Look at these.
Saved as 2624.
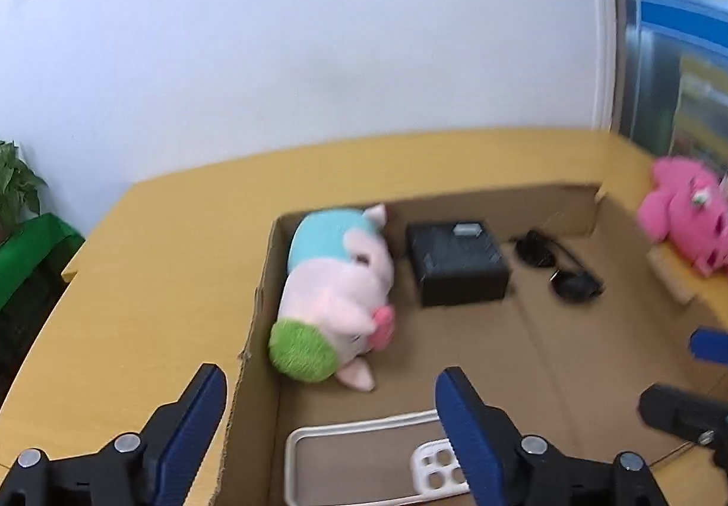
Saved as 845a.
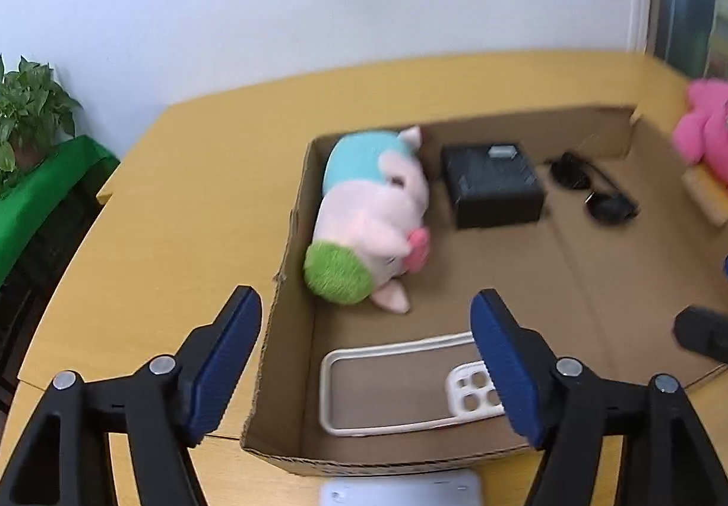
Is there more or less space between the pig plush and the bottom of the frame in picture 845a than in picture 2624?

more

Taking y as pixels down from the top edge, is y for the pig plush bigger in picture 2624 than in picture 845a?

yes

